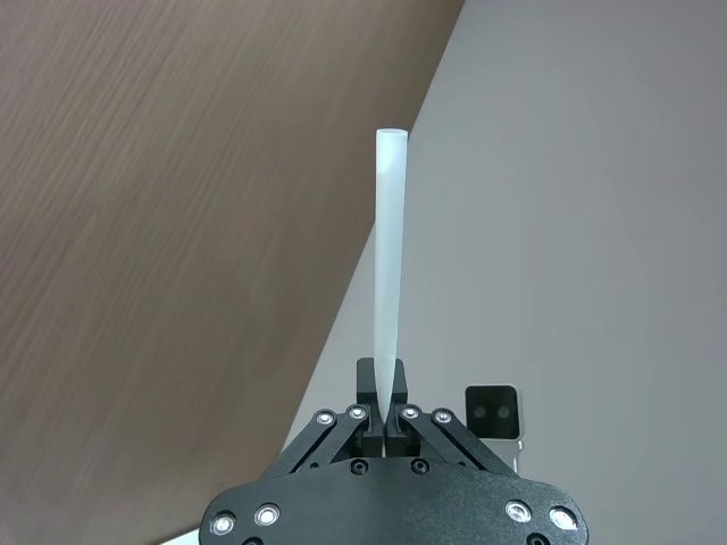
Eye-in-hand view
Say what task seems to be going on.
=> The gripper seems to be picking up or carrying a thin white tube.
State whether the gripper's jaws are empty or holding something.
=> Holding something
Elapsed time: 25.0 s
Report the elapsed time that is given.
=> The elapsed time is 25.0 seconds.
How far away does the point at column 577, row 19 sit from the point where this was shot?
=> 853 mm
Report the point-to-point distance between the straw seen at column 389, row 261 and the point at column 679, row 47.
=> 928 mm
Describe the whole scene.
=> A black mechanical gripper at the bottom of the view holds a slender, translucent white tube. Behind it are a brown wood-grain surface on the left and a plain grey surface on the right. A small device with a black square face and rounded corners is visible near the gripper's right side.
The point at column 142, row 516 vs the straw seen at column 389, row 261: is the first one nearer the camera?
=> no
